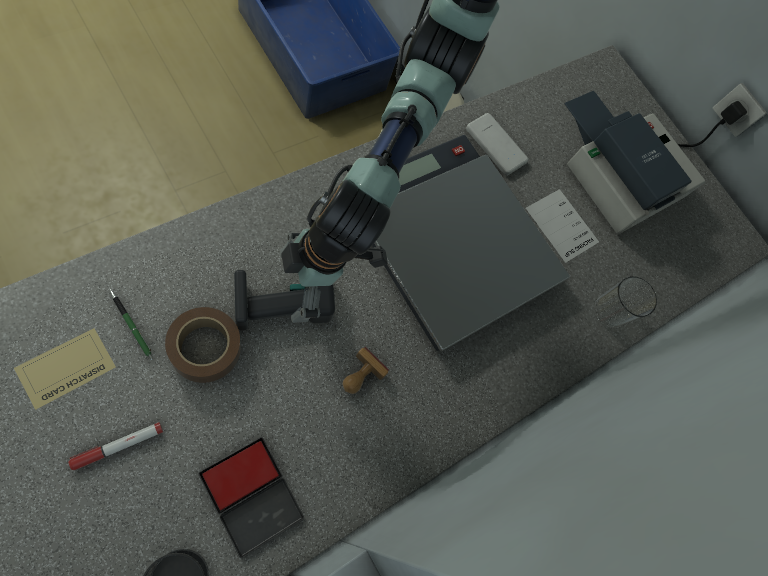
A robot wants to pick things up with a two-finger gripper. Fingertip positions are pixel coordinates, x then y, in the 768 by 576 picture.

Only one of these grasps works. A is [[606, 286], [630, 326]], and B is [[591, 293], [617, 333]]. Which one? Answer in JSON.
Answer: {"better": "A", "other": "misses"}

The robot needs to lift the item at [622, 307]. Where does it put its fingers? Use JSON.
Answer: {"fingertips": [[605, 284], [625, 327]]}

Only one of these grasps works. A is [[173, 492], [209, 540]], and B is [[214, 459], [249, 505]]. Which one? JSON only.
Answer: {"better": "B", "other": "misses"}

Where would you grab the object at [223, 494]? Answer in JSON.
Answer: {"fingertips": [[227, 452], [251, 504]]}

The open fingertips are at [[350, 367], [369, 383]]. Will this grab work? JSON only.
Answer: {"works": true}

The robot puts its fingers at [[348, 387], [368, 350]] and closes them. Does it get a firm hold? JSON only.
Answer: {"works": false, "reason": "finger_hits_object"}

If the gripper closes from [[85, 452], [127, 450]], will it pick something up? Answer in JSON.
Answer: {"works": false, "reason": "too_narrow"}

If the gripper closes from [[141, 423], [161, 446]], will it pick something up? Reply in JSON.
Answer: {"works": false, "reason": "off_balance"}

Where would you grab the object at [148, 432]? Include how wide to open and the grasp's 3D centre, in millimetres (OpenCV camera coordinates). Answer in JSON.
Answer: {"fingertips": [[114, 435], [122, 458]], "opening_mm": 38, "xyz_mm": [-409, 244, 902]}

